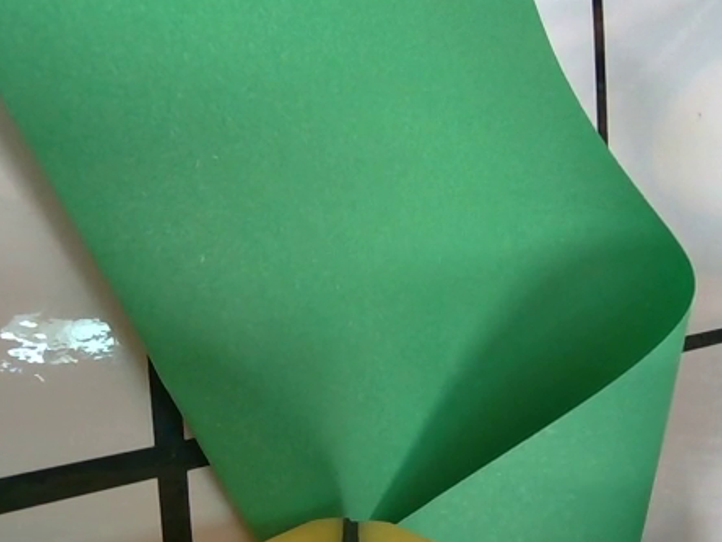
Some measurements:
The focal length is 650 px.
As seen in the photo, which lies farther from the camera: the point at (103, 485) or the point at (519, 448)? point at (519, 448)
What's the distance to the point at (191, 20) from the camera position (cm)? 8.2
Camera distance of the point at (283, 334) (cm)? 8.8
